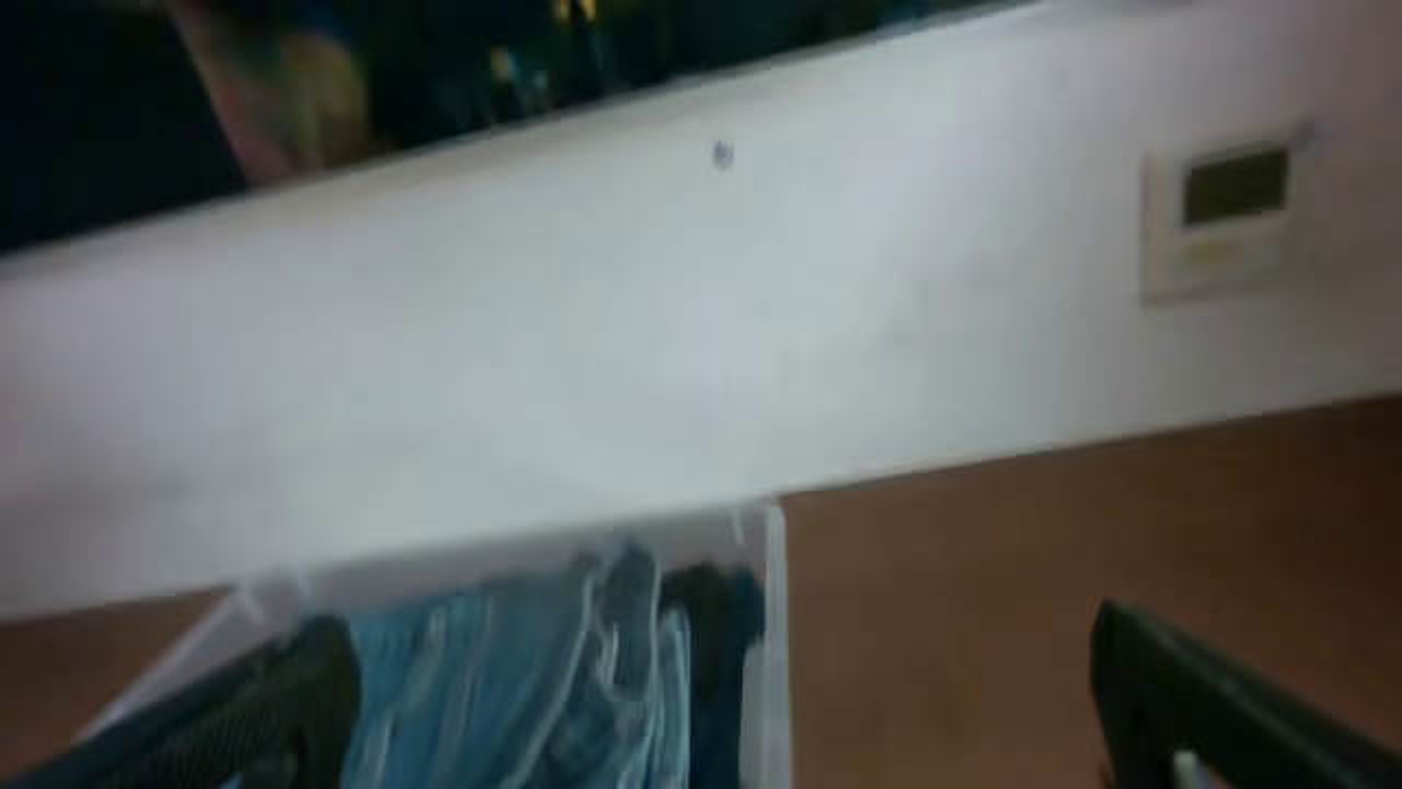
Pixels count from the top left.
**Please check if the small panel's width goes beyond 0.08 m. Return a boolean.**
false

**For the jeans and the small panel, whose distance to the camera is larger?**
the small panel

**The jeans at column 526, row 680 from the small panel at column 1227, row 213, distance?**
about 0.652 m

